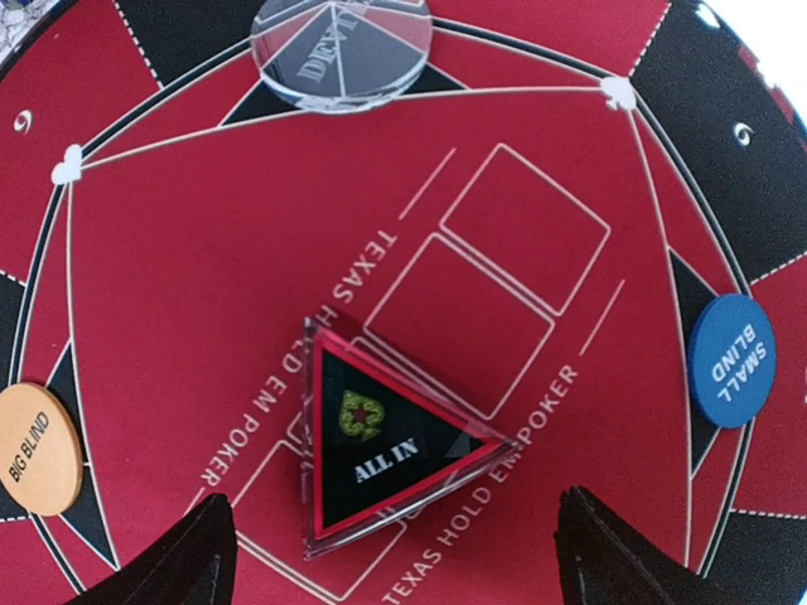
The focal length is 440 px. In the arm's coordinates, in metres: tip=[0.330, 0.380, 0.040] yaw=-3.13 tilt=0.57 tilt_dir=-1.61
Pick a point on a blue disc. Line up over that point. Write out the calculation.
Blue disc: pixel (733, 343)
Where the gripper would land: (395, 494)
Error right in the picture ≈ 0.122 m
Error up in the picture ≈ 0.038 m
Picture right, in the arm's axes = (cos(yaw), sin(yaw)) = (cos(-3.13), sin(-3.13)) = (-1.000, -0.012)
Picture up, in the arm's axes = (-sin(yaw), cos(yaw)) = (0.012, -1.000)
Move = error right × picture right + error up × picture up = 0.122 × (-1.000, -0.012) + 0.038 × (0.012, -1.000) = (-0.122, -0.039) m
New position = tip + move = (0.330, 0.380) + (-0.122, -0.039) = (0.208, 0.341) m
Length of the move = √((-0.122)² + (-0.039)²) = 0.128 m
Lined up before the move (within 0.02 m)? 0.128 ≥ 0.02, so no
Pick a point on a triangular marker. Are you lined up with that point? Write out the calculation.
Triangular marker: pixel (391, 446)
Where the gripper would land: (395, 494)
Error right in the picture ≈ -0.001 m
Error up in the picture ≈ 0.014 m
Picture right, in the arm's axes = (cos(yaw), sin(yaw)) = (cos(-3.13), sin(-3.13)) = (-1.000, -0.012)
Picture up, in the arm's axes = (-sin(yaw), cos(yaw)) = (0.012, -1.000)
Move = error right × picture right + error up × picture up = -0.001 × (-1.000, -0.012) + 0.014 × (0.012, -1.000) = (0.001, -0.014) m
New position = tip + move = (0.330, 0.380) + (0.001, -0.014) = (0.331, 0.366) m
Length of the move = √(0.001² + (-0.014)²) = 0.014 m
Lined up (within 0.02 m)? 0.014 < 0.02, so yes
